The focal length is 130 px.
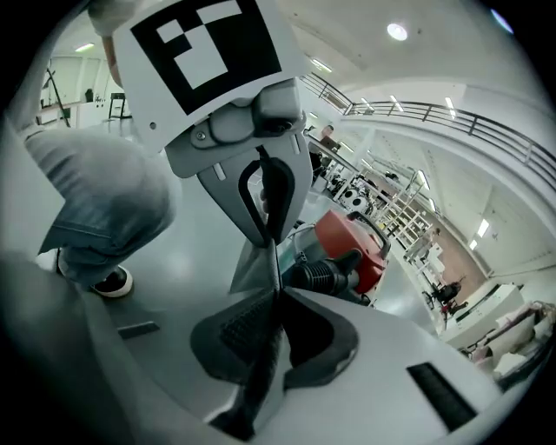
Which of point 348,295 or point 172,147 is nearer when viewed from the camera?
point 172,147

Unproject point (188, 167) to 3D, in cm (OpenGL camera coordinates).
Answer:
(-9.4, 5.7, -11.4)

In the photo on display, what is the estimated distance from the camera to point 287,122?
0.107 metres

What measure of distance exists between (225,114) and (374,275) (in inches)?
14.73

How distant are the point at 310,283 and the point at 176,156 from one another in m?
0.235

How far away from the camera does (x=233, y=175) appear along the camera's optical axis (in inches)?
4.94

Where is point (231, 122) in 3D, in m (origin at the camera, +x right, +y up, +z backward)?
(-0.046, 0.097, -0.105)

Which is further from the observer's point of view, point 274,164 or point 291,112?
point 274,164

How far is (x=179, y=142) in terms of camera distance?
104mm

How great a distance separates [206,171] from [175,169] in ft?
0.110

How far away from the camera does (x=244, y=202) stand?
13.6cm

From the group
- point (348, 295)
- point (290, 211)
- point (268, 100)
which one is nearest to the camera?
point (268, 100)

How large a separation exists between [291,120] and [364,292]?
1.164 ft

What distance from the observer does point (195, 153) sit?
11.3 cm

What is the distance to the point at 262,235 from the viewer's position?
0.496 feet

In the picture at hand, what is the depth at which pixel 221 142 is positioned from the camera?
11.0cm

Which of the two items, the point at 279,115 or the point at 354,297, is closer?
the point at 279,115

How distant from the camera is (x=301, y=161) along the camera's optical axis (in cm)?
13.6

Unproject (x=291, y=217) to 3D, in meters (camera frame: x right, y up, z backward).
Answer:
(0.015, 0.005, -0.155)

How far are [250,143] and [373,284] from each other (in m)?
0.354

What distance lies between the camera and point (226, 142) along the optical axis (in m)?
0.112

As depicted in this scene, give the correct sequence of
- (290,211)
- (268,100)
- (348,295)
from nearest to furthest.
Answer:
(268,100) → (290,211) → (348,295)

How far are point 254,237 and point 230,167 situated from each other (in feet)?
0.266
